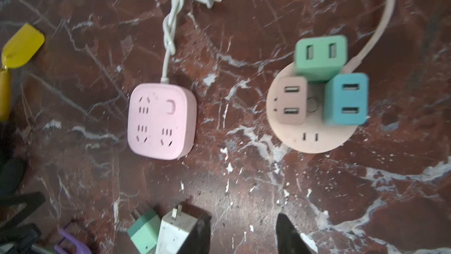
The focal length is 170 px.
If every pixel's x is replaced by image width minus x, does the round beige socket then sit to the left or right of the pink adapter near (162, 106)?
Left
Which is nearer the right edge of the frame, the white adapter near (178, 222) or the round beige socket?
The round beige socket
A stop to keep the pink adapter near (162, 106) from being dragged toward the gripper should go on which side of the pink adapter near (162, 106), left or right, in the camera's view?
Right
